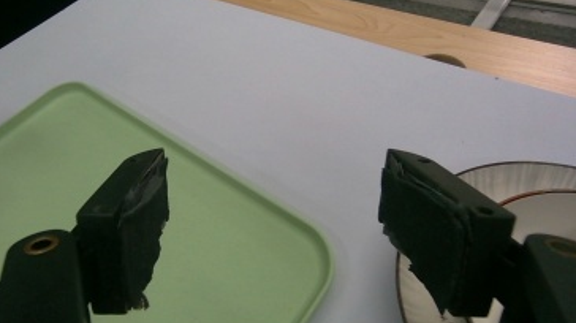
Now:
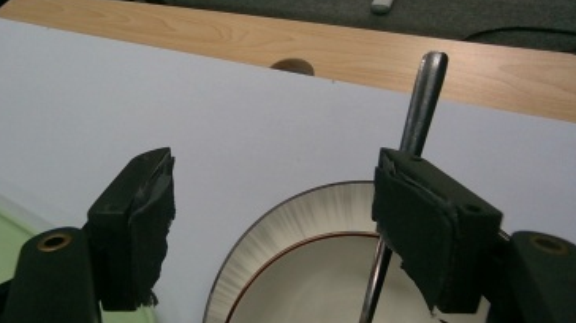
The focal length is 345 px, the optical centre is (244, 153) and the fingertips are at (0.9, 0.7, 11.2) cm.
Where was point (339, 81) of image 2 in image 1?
[503, 78]
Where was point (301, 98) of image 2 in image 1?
[462, 88]
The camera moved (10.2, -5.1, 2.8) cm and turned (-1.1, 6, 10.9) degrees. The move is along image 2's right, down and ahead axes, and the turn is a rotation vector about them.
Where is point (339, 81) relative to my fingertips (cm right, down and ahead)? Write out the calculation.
Match in image 1: (503, 78)
Lens distortion: small
Without the rotation = (503, 78) rotated by (1.1, -6, -10.9) degrees = (434, 35)
Shift in x = 434 - 339 = 95 px
Pixels from centre = 434 - 244 = 190 px
Depth = (focal length * move right - pixels from centre * move ahead) / shift = (345 * 10.2 - 190 * 2.8) / 95 = (3519 - 532) / 95 = 2987 / 95 = 31.4 cm
Right of the camera = (x - centre x) * depth / focal length = (339 - 244) * 31.4 / 345 = 8.6 cm
Down from the camera = (y - centre y) * depth / focal length = (81 - 153) * 31.4 / 345 = -6.6 cm
Offset = (right, down, depth) - fingertips = (8.6, -6.6, 31.4) - (0.9, 0.7, 11.2) = (7.7, -7.3, 20.2) cm
If I closed now, would that point be between the fingertips? no
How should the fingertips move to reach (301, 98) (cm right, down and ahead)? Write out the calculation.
Match in image 1: (462, 88)
Lens distortion: small
Without the rotation = (462, 88) rotated by (1.1, -6, -10.9) degrees = (400, 50)
Shift in x = 400 - 301 = 99 px
Pixels from centre = 400 - 244 = 156 px
Depth = (focal length * move right - pixels from centre * move ahead) / shift = (345 * 10.2 - 156 * 2.8) / 99 = (3519 - 436.8) / 99 = 3082.2 / 99 = 31.1 cm
Right of the camera = (x - centre x) * depth / focal length = (301 - 244) * 31.1 / 345 = 5.1 cm
Down from the camera = (y - centre y) * depth / focal length = (98 - 153) * 31.1 / 345 = -5.0 cm
Offset = (right, down, depth) - fingertips = (5.1, -5.0, 31.1) - (0.9, 0.7, 11.2) = (4.2, -5.7, 19.9) cm
If I closed now, would that point be between the fingertips? no
